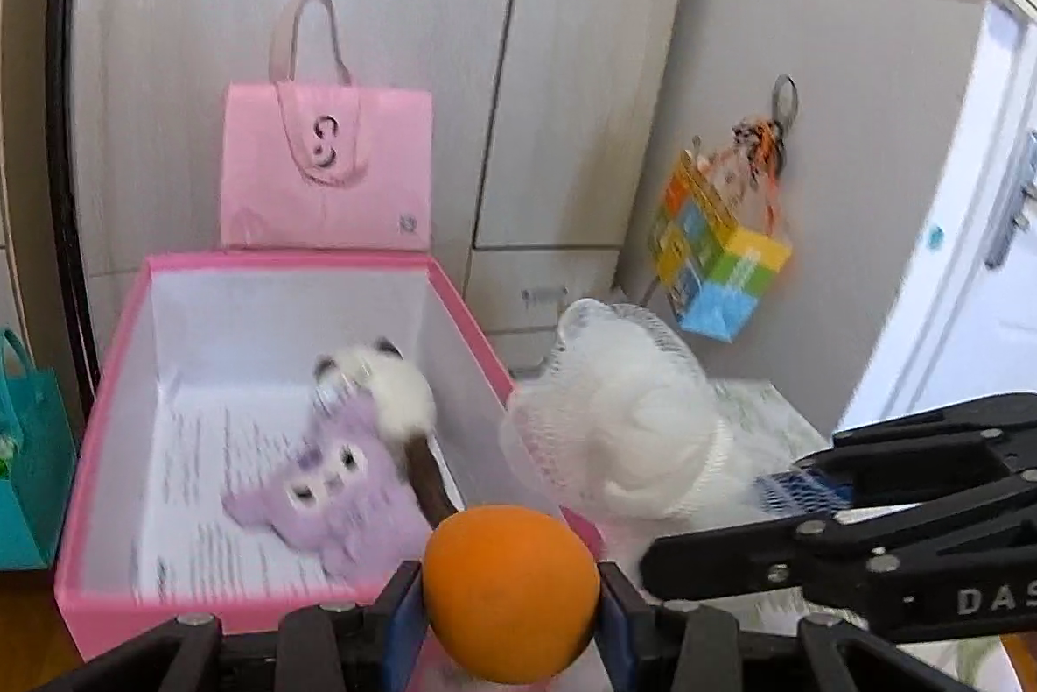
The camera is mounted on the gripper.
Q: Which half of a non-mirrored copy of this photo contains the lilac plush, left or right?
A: Left.
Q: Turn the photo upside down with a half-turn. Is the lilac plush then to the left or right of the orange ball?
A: Right.
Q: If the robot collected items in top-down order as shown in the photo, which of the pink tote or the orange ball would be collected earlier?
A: The pink tote.
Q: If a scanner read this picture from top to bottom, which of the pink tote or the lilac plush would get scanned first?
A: The pink tote.
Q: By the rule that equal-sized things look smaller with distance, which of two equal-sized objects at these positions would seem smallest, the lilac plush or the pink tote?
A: The pink tote.
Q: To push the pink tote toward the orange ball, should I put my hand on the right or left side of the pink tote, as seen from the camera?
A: Left.
